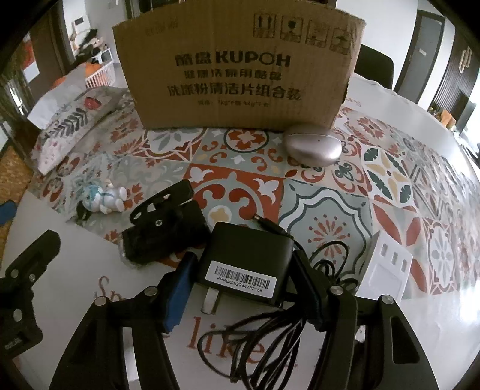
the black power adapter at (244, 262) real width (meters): 0.05
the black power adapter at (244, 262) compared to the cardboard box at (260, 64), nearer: black power adapter
